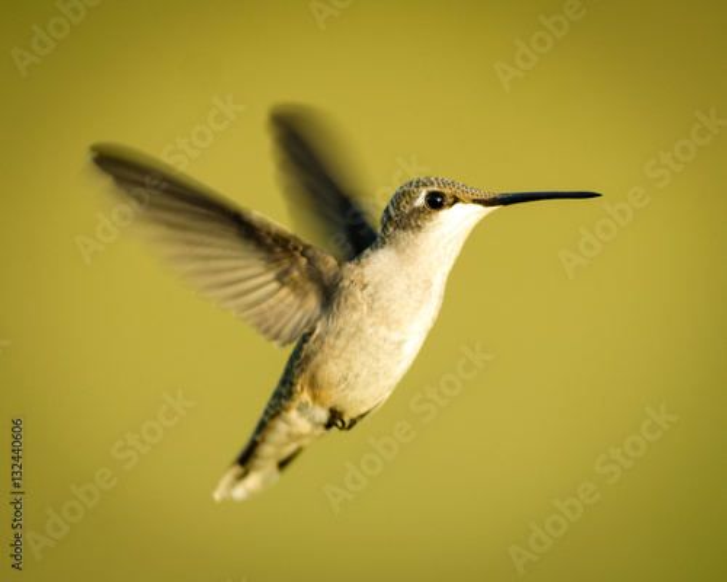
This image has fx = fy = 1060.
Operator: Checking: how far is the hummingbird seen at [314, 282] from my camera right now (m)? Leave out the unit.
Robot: 0.188
